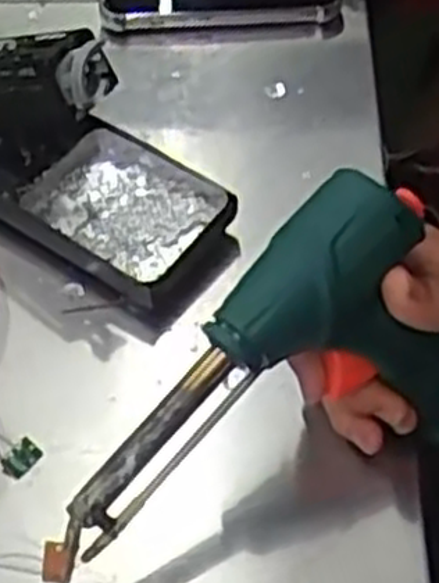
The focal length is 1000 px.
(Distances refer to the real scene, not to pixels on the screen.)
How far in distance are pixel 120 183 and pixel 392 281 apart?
0.675 ft

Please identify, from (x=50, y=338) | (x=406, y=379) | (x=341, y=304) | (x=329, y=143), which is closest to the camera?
(x=341, y=304)

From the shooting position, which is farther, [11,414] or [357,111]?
[357,111]

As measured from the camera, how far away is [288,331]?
1.248 feet

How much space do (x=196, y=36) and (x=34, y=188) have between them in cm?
16.5

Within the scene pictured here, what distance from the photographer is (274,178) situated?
21.81 inches

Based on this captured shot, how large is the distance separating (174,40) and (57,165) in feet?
0.469

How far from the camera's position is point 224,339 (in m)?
0.379

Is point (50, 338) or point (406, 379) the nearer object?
point (406, 379)

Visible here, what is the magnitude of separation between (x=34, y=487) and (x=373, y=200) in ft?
0.668

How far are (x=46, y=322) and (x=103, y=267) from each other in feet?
0.133

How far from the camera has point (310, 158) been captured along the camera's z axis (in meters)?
0.561

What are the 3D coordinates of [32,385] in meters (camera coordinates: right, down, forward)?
(-0.091, 0.046, 0.484)

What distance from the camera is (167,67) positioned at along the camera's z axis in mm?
614

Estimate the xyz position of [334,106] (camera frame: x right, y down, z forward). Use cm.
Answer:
(6.6, -10.8, 58.8)

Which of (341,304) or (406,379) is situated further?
(406,379)

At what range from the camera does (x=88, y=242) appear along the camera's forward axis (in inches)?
20.49

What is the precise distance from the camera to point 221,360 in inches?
14.94

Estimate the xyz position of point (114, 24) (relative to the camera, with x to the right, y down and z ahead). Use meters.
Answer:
(-0.066, -0.167, 0.623)

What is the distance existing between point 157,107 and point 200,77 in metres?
0.039

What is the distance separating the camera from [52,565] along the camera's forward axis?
1.399 feet

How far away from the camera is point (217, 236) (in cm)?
52.6

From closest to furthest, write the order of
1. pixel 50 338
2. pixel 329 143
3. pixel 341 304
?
pixel 341 304, pixel 50 338, pixel 329 143
